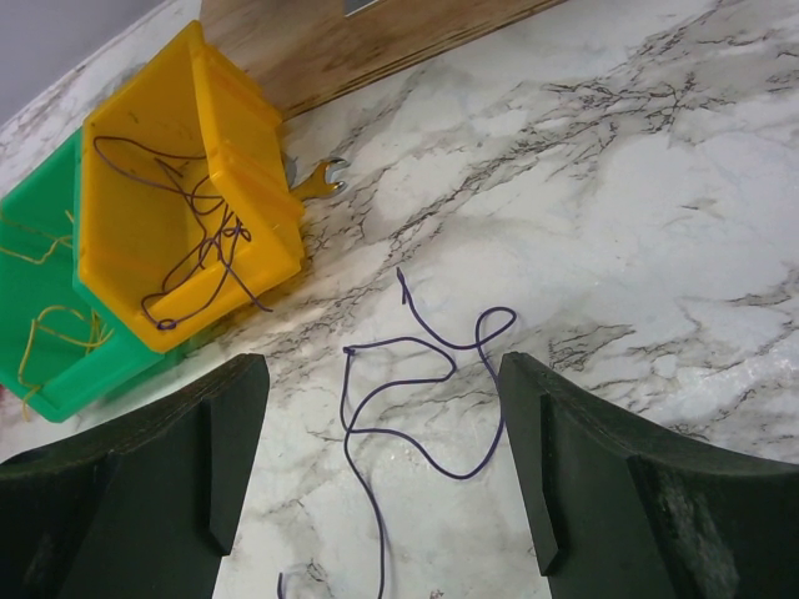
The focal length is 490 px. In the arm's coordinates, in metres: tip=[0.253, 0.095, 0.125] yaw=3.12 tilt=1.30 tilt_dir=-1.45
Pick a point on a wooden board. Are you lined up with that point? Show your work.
Wooden board: at (308, 55)
Spot straight below the gripper: (496, 418)
Offset right in the picture ≈ -0.118 m
Offset up in the picture ≈ 0.285 m
Picture right, in the arm's axes = (cos(yaw), sin(yaw)) = (cos(3.12), sin(3.12)) = (-1.000, 0.022)
Picture up, in the arm's axes = (-sin(yaw), cos(yaw)) = (-0.022, -1.000)
Move = offset right × picture right + offset up × picture up = -0.118 × (-1.000, 0.022) + 0.285 × (-0.022, -1.000) = (0.112, -0.288) m
Goal = tip + move = (0.253, 0.095) + (0.112, -0.288) = (0.365, -0.193) m
Length of the move = √(0.112² + (-0.288)²) = 0.309 m
Lined up (within 0.02 m)? 0.309 ≥ 0.02, so no
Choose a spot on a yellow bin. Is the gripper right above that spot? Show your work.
Yellow bin: at (197, 86)
Spot straight below the gripper: (496, 418)
Offset right in the picture ≈ -0.137 m
Offset up in the picture ≈ 0.194 m
Picture right, in the arm's axes = (cos(yaw), sin(yaw)) = (cos(3.12), sin(3.12)) = (-1.000, 0.022)
Picture up, in the arm's axes = (-sin(yaw), cos(yaw)) = (-0.022, -1.000)
Move = offset right × picture right + offset up × picture up = -0.137 × (-1.000, 0.022) + 0.194 × (-0.022, -1.000) = (0.133, -0.197) m
Goal = tip + move = (0.253, 0.095) + (0.133, -0.197) = (0.386, -0.102) m
Length of the move = √(0.133² + (-0.197)²) = 0.238 m
Lined up (within 0.02 m)? 0.238 ≥ 0.02, so no
